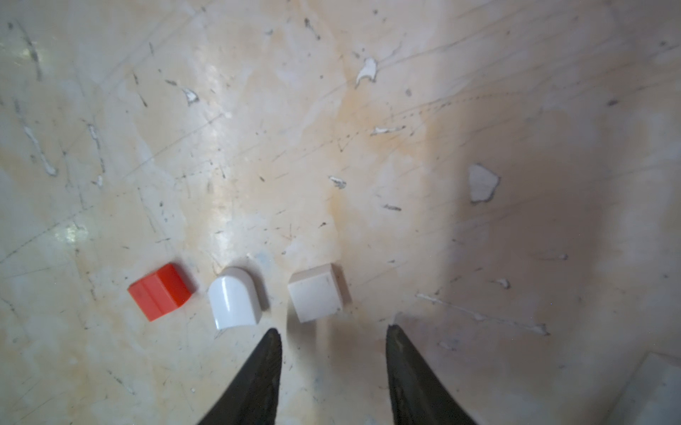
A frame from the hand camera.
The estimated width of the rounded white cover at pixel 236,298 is 2 centimeters.
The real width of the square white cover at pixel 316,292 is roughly 2 centimeters.
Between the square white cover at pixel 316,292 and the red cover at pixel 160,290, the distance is 6 centimeters.
